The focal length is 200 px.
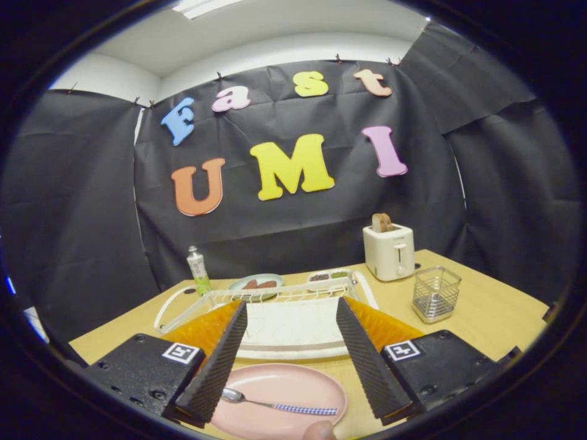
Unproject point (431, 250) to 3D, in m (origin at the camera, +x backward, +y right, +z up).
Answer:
(-0.830, 0.724, -0.176)

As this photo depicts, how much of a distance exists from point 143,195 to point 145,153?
12.27 inches

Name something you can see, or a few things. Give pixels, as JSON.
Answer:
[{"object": "pale wooden table", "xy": [494, 311]}, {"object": "square wire-mesh basket", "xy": [436, 293]}, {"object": "blue-and-white checked handle", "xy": [312, 411]}]

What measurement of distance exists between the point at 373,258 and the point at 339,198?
37.1cm

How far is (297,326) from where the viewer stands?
373 mm

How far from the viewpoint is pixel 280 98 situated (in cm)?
87.3

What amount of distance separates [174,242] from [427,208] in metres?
1.330

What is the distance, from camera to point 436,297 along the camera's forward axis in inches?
10.16

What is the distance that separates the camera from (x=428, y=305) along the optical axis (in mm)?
270

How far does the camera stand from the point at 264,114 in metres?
0.879

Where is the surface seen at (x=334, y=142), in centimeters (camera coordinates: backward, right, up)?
(-87.1, 19.9, 42.9)

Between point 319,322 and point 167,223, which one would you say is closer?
point 319,322

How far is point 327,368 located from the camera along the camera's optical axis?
0.709 feet

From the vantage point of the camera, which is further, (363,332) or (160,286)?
(160,286)

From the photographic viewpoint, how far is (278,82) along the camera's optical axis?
868 millimetres

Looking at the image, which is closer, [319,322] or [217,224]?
[319,322]

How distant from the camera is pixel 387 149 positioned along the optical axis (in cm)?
84.2

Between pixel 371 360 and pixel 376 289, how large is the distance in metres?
0.492
